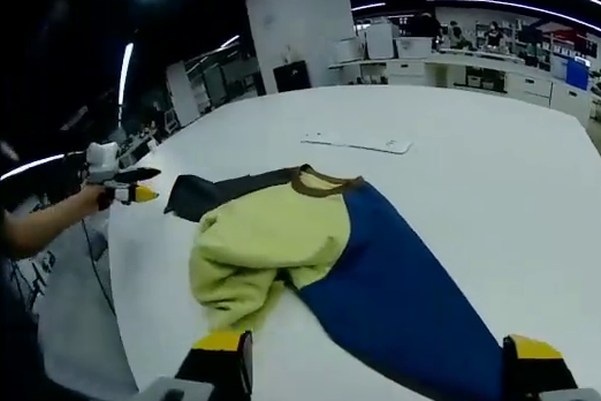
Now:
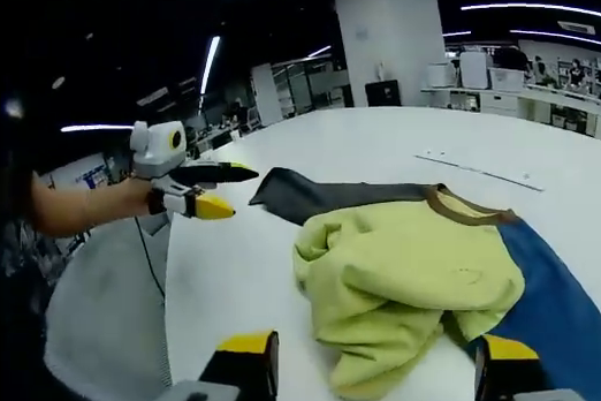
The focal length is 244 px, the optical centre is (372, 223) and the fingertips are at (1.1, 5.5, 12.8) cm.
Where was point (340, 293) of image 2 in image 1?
[201, 266]
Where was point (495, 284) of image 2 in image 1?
[318, 242]
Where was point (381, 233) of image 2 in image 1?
[240, 217]
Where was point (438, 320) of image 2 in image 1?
[273, 277]
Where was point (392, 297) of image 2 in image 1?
[237, 264]
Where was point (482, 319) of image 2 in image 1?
[311, 273]
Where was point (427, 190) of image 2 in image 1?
[294, 172]
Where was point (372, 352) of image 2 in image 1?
[229, 305]
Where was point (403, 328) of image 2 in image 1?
[249, 286]
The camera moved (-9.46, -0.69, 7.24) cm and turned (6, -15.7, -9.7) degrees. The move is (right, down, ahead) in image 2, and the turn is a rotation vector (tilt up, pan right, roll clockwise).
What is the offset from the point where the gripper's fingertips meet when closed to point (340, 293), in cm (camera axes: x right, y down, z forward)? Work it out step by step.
In image 1: (201, 266)
Lens distortion: too large to triangulate
Estimated depth ≈ 15.8 cm
Right of the camera ≈ -2.2 cm
Down from the camera ≈ 4.7 cm
Offset = (right, down, depth) − fingertips = (-2.2, 4.7, 15.8) − (1.1, 5.5, 12.8) = (-3.3, -0.8, 3.0) cm
Between the fingers? no
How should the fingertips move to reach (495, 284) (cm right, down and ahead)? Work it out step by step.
In image 1: (318, 242)
Lens distortion: too large to triangulate
Estimated depth ≈ 19.9 cm
Right of the camera ≈ 11.3 cm
Down from the camera ≈ 5.6 cm
Offset = (right, down, depth) − fingertips = (11.3, 5.6, 19.9) − (1.1, 5.5, 12.8) = (10.2, 0.1, 7.1) cm
Between the fingers? no
